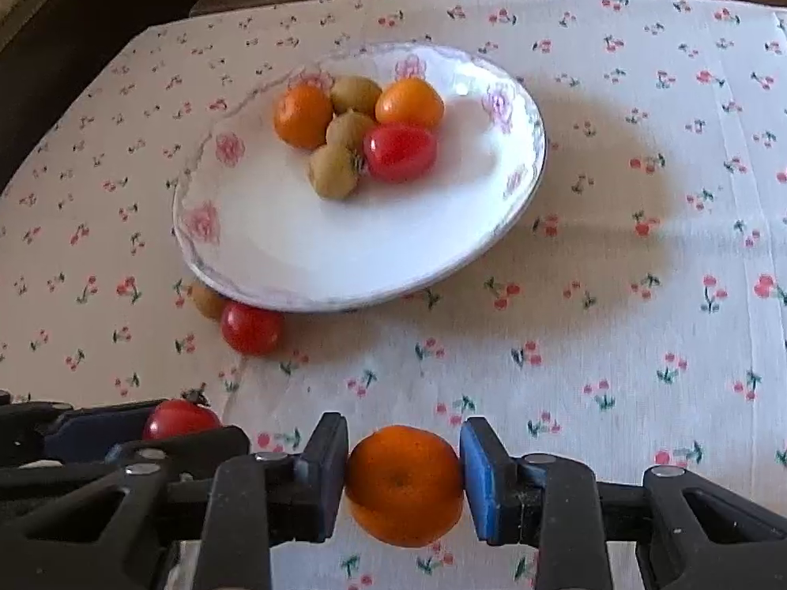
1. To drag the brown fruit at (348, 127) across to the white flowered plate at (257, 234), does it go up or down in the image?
down
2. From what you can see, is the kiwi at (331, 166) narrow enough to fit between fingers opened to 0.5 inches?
no
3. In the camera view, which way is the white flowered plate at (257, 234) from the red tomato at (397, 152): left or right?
left
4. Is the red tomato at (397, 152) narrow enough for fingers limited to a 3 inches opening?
yes
